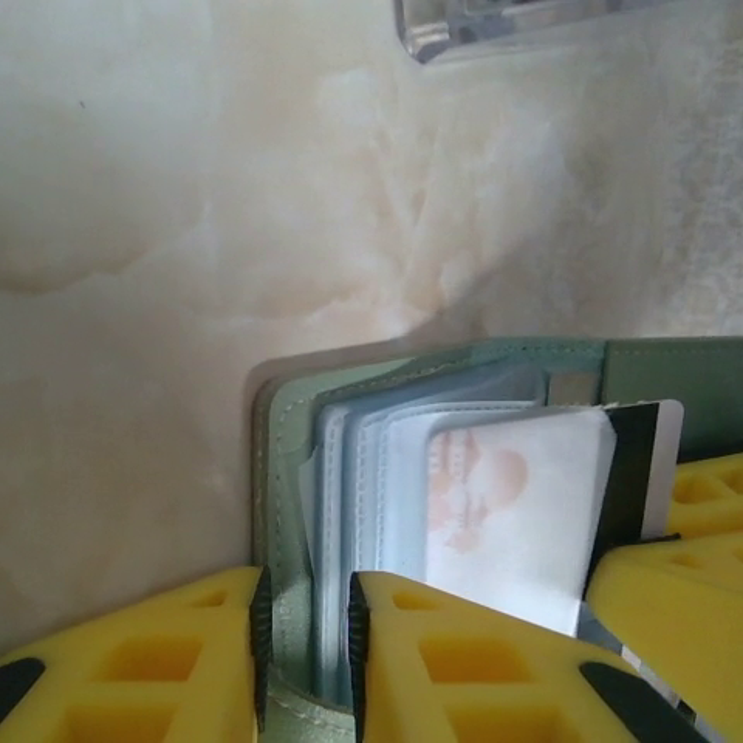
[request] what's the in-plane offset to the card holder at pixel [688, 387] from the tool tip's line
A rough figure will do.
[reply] Right: 9 cm / up: 1 cm.
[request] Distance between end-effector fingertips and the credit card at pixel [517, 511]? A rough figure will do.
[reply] 5 cm.
